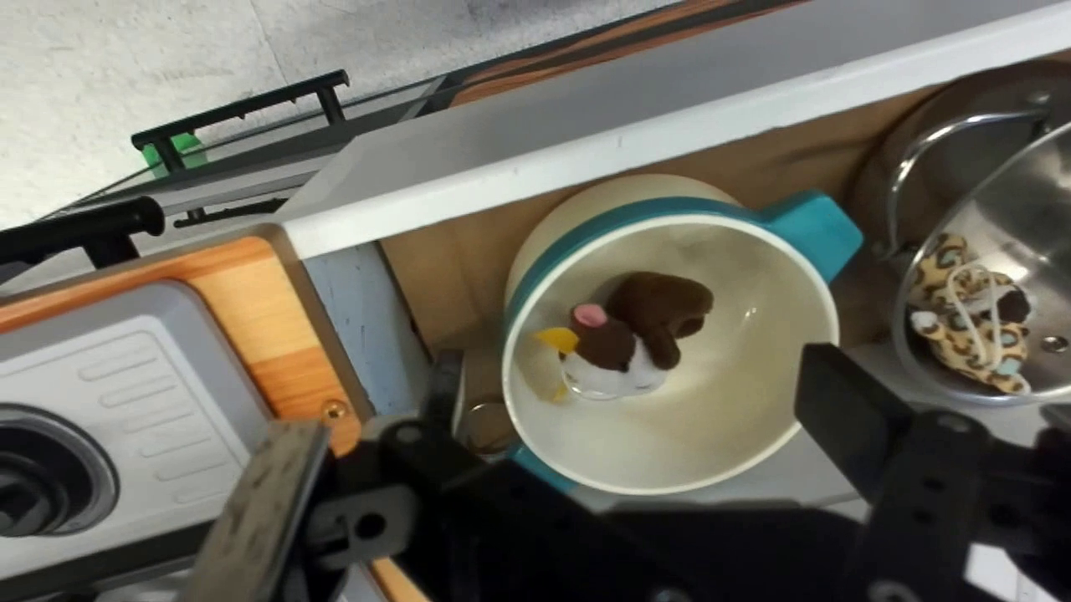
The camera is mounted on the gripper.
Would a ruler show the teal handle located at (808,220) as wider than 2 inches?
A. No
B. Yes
A
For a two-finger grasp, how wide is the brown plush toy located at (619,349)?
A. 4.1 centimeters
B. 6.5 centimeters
A
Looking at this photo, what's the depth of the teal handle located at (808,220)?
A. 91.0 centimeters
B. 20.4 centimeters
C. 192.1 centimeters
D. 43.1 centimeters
B
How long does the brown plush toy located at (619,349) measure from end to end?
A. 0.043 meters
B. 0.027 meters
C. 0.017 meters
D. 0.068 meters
D
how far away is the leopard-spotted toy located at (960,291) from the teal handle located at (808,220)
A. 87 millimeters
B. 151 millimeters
A
